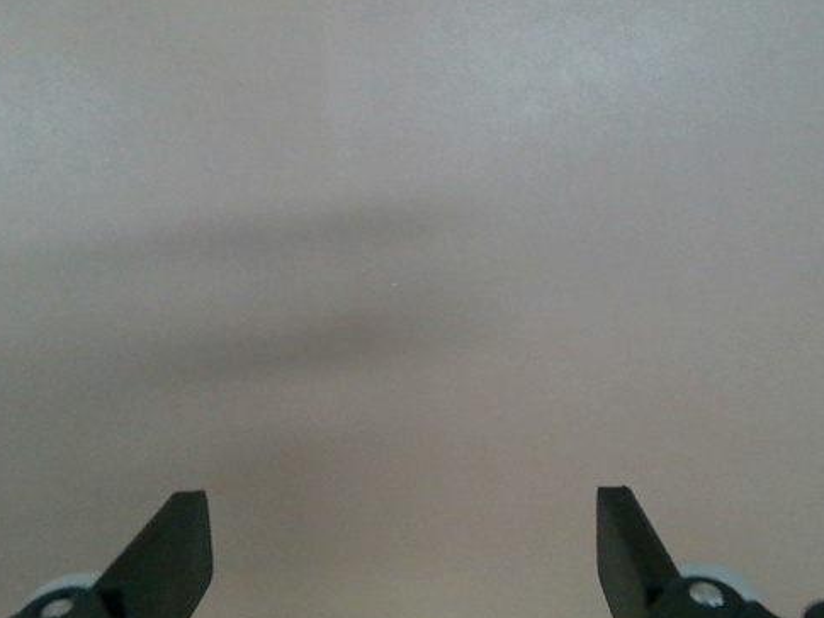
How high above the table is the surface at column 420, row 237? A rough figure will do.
Approximately 0 cm.

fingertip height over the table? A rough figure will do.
Approximately 42 cm.

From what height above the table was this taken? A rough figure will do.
Approximately 57 cm.

